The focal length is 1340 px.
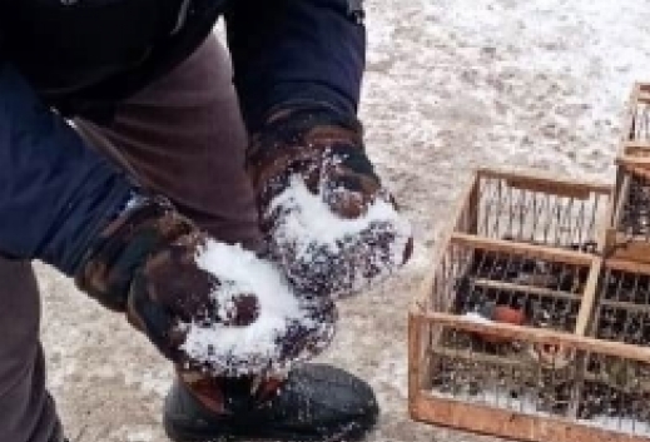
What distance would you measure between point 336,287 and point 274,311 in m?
0.13

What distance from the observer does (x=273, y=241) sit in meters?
2.20

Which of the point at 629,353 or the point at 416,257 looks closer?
the point at 629,353

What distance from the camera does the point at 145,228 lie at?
2.03 meters

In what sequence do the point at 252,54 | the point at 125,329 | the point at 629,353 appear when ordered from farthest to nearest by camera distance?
the point at 125,329
the point at 252,54
the point at 629,353

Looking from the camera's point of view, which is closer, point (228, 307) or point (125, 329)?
point (228, 307)

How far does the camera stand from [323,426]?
3.07 m

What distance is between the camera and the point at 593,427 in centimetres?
205

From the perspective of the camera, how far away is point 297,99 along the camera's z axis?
2.32 metres

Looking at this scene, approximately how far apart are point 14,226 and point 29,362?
422 millimetres

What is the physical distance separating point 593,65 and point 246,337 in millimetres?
2604

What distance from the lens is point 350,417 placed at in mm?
3081

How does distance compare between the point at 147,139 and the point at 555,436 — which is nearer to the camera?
the point at 555,436

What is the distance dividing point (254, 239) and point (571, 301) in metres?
0.81

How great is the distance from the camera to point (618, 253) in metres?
2.26

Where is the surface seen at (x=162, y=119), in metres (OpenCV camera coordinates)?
(-0.31, -0.20, 2.61)

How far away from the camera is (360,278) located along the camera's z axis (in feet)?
7.06

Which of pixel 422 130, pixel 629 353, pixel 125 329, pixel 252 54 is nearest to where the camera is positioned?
pixel 629 353

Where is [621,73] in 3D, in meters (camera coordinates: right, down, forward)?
(0.97, -0.48, 4.30)

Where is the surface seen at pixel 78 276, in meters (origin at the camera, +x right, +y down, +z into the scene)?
(-0.37, 0.08, 2.04)

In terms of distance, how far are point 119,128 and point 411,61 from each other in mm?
1963

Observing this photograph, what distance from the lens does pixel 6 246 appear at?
6.52 feet

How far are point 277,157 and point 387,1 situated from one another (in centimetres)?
261
